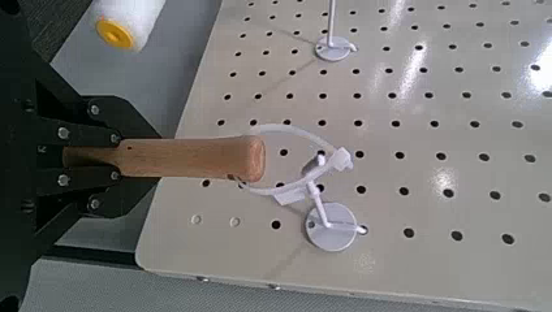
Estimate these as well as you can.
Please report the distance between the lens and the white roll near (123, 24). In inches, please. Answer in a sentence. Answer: The camera is separated from the white roll near (123, 24) by 8.5 inches.
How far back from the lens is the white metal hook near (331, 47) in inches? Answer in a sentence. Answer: The camera is separated from the white metal hook near (331, 47) by 10.6 inches.
